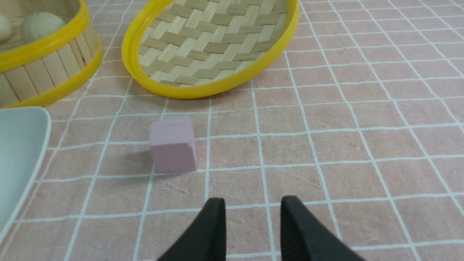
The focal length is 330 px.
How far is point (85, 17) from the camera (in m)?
0.392
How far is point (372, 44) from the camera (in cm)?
43.2
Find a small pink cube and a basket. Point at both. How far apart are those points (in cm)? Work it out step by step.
Small pink cube: at (173, 146), depth ≈ 26.6 cm
Basket: at (200, 44), depth ≈ 41.9 cm
Offset in the image plane ≈ 12.6 cm
Depth offset = 41.9 - 26.6 = 15.3 cm
Total distance = sqrt(offset in the image plane^2 + depth offset^2) = sqrt(12.6^2 + 15.3^2) = 19.8 cm
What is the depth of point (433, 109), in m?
0.330
